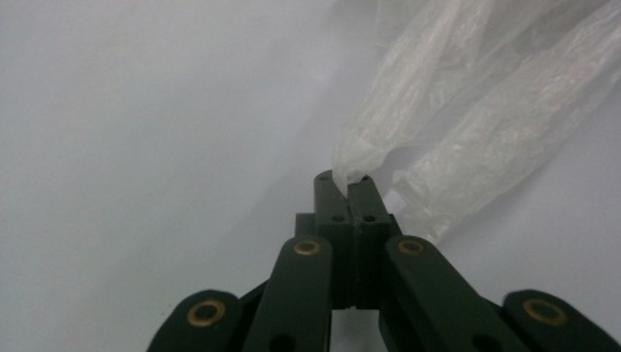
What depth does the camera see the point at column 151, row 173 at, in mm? Somewhere near 126 mm.
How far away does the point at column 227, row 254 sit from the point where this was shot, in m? Somewhere near 0.11 m.
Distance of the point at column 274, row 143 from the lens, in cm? I'd estimate 13 cm.
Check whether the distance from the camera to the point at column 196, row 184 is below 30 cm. yep
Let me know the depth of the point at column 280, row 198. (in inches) Roughly 5 in from the viewpoint.
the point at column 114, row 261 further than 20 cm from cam nope
